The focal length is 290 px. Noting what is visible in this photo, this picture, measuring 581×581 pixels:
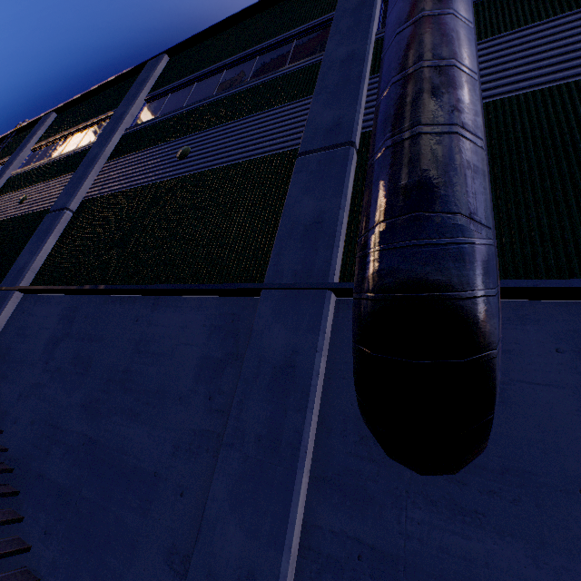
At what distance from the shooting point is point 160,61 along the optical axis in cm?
1078

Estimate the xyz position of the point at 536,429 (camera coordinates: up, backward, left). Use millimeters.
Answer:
(-1121, -2336, -1982)

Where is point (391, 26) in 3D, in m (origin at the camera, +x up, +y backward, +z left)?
(2.95, -3.25, -1.13)

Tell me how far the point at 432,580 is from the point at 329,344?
2.05 metres

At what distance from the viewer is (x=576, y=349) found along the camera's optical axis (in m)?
2.46

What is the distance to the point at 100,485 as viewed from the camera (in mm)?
3787

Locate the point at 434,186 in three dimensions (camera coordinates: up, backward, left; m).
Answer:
(0.70, -1.95, -0.96)

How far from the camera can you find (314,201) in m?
4.20

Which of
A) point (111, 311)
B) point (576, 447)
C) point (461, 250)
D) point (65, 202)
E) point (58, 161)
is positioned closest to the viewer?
point (461, 250)

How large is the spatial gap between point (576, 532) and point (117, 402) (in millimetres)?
5100

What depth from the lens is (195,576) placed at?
2.67 metres

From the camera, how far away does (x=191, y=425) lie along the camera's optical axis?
3.64 metres

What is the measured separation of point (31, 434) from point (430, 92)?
23.3ft

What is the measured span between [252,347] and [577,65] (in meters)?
5.42

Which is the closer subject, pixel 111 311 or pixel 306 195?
pixel 306 195

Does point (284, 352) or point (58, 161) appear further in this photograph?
point (58, 161)

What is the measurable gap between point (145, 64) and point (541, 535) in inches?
634

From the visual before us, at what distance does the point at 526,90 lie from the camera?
383 centimetres

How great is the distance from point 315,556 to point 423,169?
3297 mm

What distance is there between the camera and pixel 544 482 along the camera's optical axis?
2.19 meters

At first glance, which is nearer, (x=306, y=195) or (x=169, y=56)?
(x=306, y=195)

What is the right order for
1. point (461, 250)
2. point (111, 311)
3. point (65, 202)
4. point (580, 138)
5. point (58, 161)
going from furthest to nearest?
point (58, 161) > point (65, 202) > point (111, 311) > point (580, 138) > point (461, 250)

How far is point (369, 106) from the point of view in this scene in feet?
16.4
